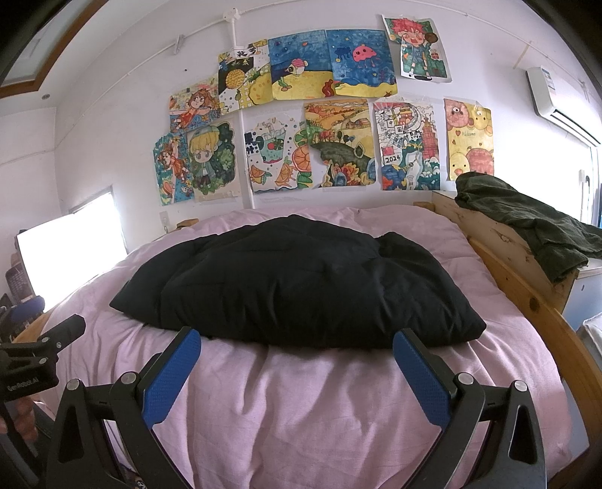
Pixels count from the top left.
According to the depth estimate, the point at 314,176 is 35.2in from the camera.
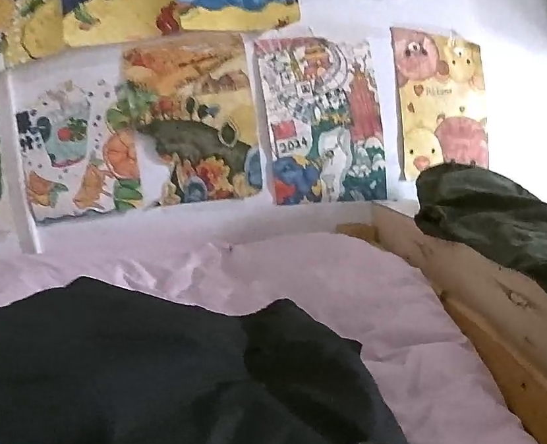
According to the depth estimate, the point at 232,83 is 32.9in from the camera.
